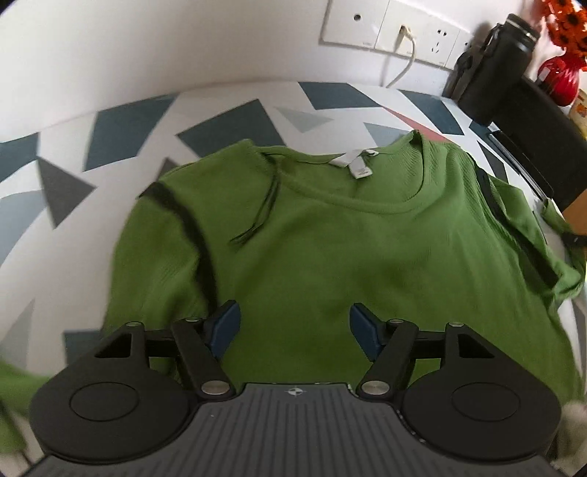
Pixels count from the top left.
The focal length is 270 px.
camera to the spot at pixel [219, 230] distance pls
I need it in meters.
0.186 metres, roughly.
Where along the depth axis is the spot at pixel [128, 211], counting from the camera? I need it in meters.
Its depth is about 0.191 metres.
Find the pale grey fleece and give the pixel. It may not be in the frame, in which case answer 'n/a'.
n/a
Find the sweater and give the pixel. It may not be in the frame, in which case answer 'n/a'.
[330, 239]
